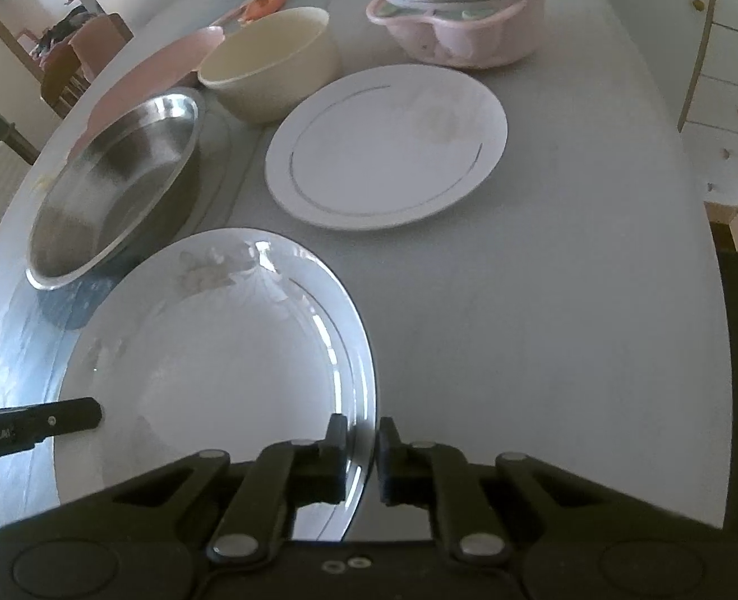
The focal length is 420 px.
**Can you tell how far pixel (496, 327) is from the camera (centimeters)?**
20.7 cm.

**How far is pixel (480, 175) from where the picture was taken (centimeters)?**
24.2 cm.

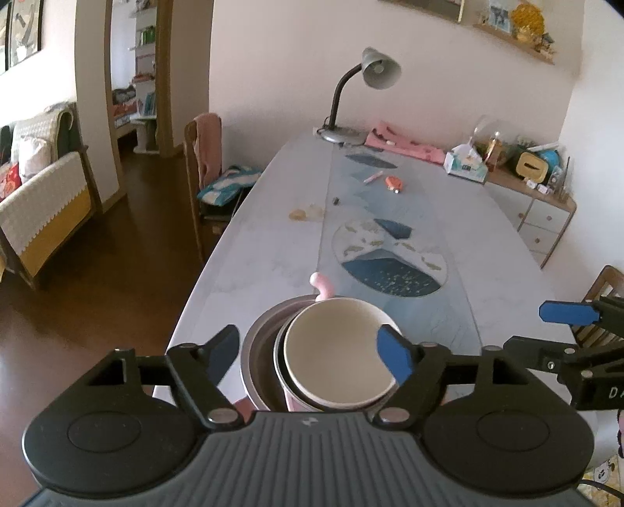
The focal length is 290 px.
**Can you tell how far pixel (549, 299) is from the camera (centimeters)?**
52.7 cm.

**How far is pixel (530, 199) from where the picture was taken (centimeters)?**
101.8 cm.

